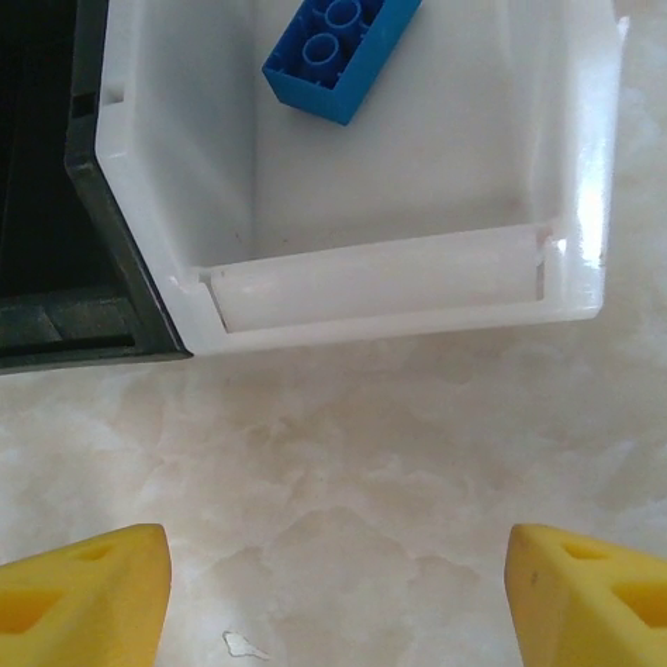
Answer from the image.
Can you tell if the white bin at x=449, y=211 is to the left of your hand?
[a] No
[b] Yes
[a]
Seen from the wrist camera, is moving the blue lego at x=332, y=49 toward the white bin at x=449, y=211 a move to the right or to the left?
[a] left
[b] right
[b]
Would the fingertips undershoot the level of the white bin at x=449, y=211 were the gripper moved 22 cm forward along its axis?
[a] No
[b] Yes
[a]
